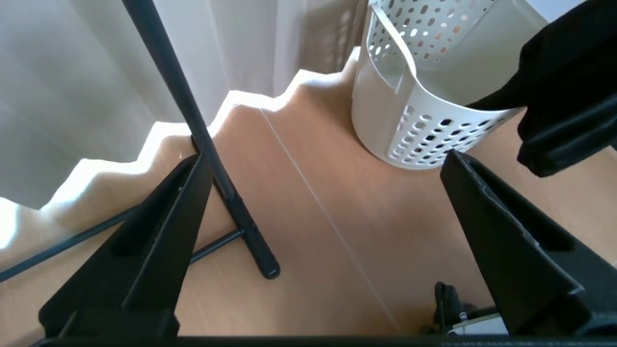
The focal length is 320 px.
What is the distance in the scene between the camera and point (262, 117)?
84.6cm

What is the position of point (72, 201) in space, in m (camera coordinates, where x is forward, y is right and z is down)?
(0.719, -0.537, 0.069)

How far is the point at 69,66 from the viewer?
498 millimetres

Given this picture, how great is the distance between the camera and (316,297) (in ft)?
2.212

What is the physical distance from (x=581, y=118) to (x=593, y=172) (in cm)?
58.6

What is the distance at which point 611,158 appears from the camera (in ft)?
2.848

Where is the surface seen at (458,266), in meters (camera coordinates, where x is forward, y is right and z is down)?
(0.721, 0.351, 0.217)

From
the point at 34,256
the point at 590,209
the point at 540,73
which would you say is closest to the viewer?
the point at 540,73

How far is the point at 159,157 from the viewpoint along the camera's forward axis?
0.780 meters

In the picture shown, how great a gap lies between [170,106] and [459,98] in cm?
75.0

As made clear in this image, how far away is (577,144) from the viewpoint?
0.450 metres

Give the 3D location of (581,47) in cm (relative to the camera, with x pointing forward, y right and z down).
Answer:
(40.1, 35.5, -16.0)

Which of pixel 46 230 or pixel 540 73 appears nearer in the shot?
pixel 540 73

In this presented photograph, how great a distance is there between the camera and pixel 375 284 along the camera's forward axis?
2.273 feet

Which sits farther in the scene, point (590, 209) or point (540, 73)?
point (590, 209)

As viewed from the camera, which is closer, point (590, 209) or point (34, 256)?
point (34, 256)

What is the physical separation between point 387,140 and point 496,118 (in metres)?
0.217

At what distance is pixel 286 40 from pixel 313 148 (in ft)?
0.881

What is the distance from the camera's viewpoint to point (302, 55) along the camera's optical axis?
81.1cm

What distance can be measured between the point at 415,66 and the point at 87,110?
2.602 ft

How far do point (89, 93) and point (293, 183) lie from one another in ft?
1.474

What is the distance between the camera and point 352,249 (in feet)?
2.363

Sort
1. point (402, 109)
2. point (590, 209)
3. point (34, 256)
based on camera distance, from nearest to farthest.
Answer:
point (402, 109) < point (34, 256) < point (590, 209)
